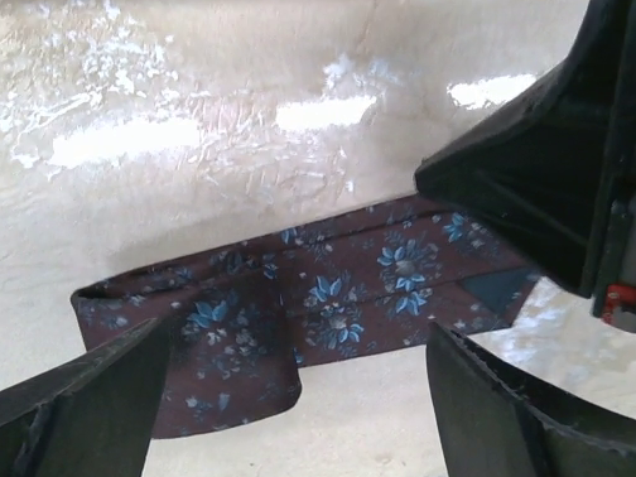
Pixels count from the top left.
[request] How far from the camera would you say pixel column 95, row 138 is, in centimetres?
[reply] 23.1 centimetres
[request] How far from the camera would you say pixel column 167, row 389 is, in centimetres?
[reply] 19.6 centimetres
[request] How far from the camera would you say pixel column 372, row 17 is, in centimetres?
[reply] 23.2 centimetres
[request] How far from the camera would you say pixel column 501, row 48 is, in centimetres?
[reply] 23.9 centimetres
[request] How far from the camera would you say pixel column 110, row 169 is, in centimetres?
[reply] 23.3 centimetres
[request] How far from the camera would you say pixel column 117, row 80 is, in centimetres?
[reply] 22.8 centimetres
